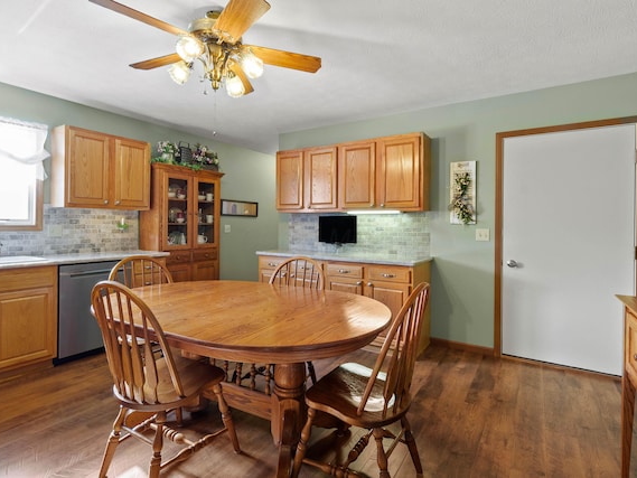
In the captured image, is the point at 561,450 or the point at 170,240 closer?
the point at 561,450

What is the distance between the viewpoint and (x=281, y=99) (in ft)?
11.4

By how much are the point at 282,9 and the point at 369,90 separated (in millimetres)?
1395

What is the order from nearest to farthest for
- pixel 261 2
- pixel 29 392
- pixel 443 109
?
1. pixel 261 2
2. pixel 29 392
3. pixel 443 109

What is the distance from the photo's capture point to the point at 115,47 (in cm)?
248

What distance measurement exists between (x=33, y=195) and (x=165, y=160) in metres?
1.28

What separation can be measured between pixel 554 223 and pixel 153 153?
426cm

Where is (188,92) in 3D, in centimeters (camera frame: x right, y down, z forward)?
(-119, -134, 330)

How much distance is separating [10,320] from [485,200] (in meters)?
4.06

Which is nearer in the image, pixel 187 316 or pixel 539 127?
pixel 187 316

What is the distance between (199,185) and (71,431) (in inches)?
120

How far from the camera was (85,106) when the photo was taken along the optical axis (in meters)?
3.63

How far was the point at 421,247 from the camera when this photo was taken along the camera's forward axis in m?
3.76

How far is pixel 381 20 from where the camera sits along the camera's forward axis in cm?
216

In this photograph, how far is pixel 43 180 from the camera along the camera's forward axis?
334cm

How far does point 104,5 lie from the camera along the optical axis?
1.54 metres

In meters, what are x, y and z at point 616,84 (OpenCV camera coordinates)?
(2.35, -1.22, 2.90)

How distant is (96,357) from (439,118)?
12.9 ft

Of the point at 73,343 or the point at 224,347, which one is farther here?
the point at 73,343

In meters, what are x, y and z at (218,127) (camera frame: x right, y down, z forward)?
(-1.24, -1.39, 4.49)

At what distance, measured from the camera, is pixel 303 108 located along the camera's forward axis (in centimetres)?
374

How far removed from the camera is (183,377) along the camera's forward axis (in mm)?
1674

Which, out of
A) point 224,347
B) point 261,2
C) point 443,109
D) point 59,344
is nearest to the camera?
point 224,347
